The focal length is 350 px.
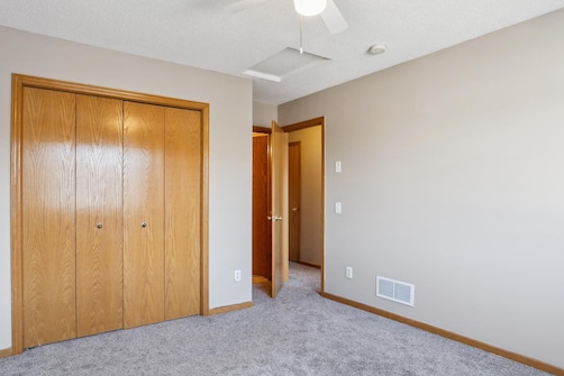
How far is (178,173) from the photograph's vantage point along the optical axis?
3.27 metres

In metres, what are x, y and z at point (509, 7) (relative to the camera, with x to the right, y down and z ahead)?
(1.47, -1.17, 2.43)

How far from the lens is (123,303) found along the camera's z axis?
2.93 m

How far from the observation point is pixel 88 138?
2.78 metres

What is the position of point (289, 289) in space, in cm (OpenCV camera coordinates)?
(8, 129, 441)

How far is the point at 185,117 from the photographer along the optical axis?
3340mm

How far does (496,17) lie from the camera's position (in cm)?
257

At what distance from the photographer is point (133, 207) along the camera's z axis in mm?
2997

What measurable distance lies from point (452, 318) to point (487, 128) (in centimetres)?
156

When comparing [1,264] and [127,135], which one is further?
[127,135]

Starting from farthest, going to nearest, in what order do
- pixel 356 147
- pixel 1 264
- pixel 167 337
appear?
pixel 356 147 → pixel 167 337 → pixel 1 264

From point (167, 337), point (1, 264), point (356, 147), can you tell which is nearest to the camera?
point (1, 264)

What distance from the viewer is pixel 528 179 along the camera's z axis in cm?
262

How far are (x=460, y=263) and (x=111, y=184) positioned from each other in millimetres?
2982

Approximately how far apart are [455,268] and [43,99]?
3.57 metres

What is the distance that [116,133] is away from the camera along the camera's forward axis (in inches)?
115

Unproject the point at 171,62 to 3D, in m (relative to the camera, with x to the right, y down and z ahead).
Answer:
(-1.04, -1.17, 3.21)

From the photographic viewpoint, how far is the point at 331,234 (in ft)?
13.3

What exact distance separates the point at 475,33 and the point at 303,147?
3.53m

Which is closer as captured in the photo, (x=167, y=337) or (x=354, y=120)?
(x=167, y=337)

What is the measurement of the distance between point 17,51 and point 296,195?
4.51 metres

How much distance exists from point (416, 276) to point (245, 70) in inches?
100
